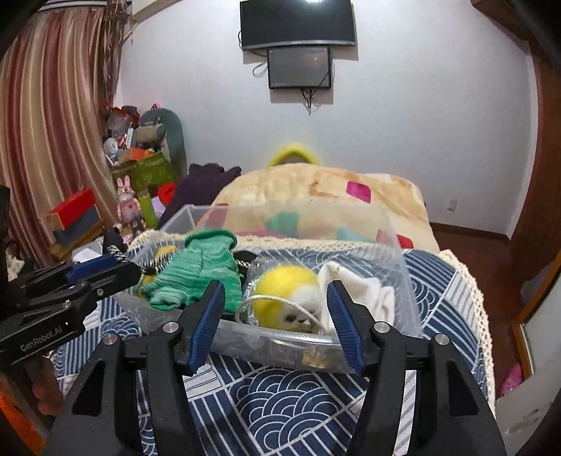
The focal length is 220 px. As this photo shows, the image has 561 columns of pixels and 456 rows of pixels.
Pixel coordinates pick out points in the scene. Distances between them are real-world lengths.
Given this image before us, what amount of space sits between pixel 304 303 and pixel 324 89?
1.413 m

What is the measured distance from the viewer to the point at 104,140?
4.354ft

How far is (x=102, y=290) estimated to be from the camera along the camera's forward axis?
0.344ft

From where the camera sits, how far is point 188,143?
156.3cm

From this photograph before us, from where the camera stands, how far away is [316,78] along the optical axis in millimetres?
1047

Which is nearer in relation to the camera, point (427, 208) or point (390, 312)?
point (390, 312)

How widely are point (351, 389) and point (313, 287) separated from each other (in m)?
0.099

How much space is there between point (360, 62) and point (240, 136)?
0.993 metres

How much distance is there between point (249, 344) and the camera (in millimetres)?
138

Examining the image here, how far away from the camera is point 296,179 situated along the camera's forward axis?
0.699 metres

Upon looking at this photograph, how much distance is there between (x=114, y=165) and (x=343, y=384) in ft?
5.973

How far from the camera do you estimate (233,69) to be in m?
1.165

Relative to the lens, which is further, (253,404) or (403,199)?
(403,199)

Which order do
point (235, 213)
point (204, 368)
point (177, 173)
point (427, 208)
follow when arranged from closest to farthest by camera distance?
point (204, 368)
point (235, 213)
point (427, 208)
point (177, 173)

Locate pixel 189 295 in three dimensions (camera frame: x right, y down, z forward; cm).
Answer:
(-6.1, 4.5, 14.3)

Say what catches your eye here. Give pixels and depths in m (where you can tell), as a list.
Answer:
- white cloth (357,287): 0.144 m
- yellow-and-white plush toy (284,294): 0.126 m
- clear plastic box (280,345)

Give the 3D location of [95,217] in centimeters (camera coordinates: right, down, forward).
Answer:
(-92.5, -8.3, 84.0)

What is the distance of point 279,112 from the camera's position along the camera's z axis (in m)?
1.287
